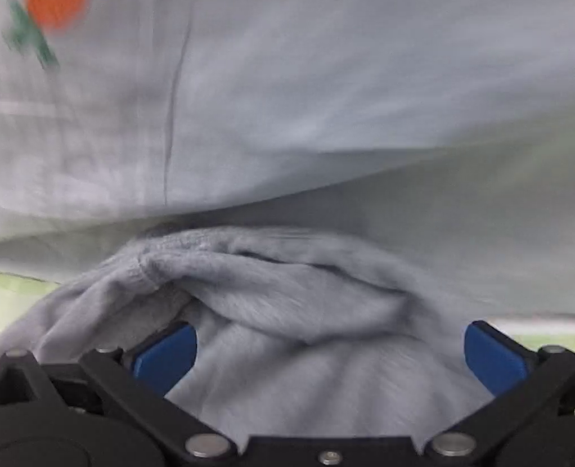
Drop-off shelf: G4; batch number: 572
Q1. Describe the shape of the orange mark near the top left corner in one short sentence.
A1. It is a rounded blob, cut off by the top edge of the photo.

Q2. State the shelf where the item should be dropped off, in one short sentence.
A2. The item should be dropped off at shelf G4.

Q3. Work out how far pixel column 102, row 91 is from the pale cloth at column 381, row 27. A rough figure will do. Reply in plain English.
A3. As the crow flies, pixel column 102, row 91 to the pale cloth at column 381, row 27 is 13 centimetres.

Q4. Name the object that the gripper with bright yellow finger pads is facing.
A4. The pads are blue; it faces grey fabric.

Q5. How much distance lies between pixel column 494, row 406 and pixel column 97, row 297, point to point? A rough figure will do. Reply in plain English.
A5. The distance separating pixel column 494, row 406 and pixel column 97, row 297 is roughly 15 centimetres.

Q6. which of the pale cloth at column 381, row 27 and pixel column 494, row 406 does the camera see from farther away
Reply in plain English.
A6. Measured from the camera, the farther of the pale cloth at column 381, row 27 and pixel column 494, row 406 is the pale cloth at column 381, row 27.

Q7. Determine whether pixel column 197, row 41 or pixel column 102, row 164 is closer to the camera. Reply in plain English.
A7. Pixel column 197, row 41 and pixel column 102, row 164 differ in depth, and the closer of them is pixel column 197, row 41.

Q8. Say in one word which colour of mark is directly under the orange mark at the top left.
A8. Green

